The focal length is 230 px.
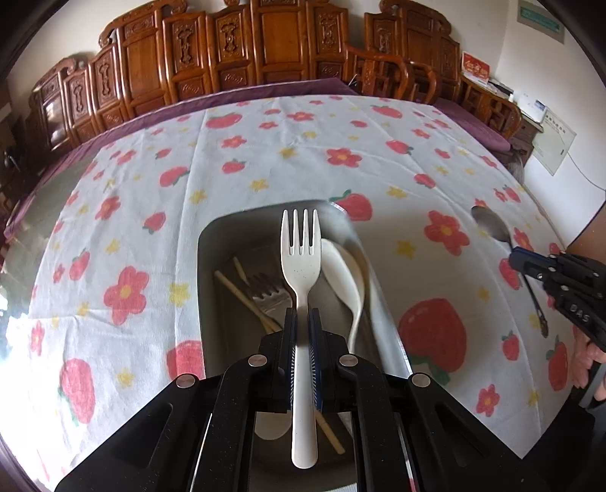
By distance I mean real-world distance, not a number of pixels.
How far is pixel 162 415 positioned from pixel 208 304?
0.113 meters

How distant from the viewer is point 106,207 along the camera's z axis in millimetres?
272

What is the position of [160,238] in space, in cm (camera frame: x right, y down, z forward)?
(-16.7, -2.2, 23.8)

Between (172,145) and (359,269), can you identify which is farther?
(172,145)

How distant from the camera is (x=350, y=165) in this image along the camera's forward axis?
31.3 centimetres

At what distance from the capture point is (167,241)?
23.5 centimetres

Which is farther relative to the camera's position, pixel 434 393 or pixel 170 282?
pixel 170 282

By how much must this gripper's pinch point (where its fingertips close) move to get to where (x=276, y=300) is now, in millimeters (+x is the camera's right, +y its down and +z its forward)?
(-20, -1, 49)

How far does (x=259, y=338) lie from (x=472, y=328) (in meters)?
0.208

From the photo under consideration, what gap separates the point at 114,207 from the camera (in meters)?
0.271

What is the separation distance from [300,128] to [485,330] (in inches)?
16.36

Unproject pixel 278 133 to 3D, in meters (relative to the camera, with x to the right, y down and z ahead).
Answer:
(-0.042, -0.219, 0.366)

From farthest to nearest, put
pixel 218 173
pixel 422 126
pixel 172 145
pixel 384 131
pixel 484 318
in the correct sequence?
pixel 422 126 → pixel 384 131 → pixel 172 145 → pixel 218 173 → pixel 484 318

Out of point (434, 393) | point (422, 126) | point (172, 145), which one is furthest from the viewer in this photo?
point (422, 126)

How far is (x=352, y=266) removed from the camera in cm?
16.8

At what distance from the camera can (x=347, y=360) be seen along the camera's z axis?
8.0 cm

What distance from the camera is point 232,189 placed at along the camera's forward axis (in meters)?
0.280

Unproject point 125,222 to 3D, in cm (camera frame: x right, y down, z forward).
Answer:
(-24.6, -4.9, 25.3)

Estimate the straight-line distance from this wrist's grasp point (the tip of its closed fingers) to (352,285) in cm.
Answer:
5.5

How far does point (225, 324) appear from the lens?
0.603 ft

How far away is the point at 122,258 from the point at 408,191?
383 millimetres

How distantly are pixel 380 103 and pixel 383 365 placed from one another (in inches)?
24.08

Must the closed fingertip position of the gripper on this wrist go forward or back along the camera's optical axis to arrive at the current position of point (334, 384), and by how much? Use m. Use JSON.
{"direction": "back", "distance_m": 0.058}

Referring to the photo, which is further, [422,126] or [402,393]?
[422,126]

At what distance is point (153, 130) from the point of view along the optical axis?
416mm

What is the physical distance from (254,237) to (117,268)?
181 millimetres

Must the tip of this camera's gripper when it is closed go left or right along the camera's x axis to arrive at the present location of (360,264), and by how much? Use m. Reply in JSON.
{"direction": "right", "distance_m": 0.044}
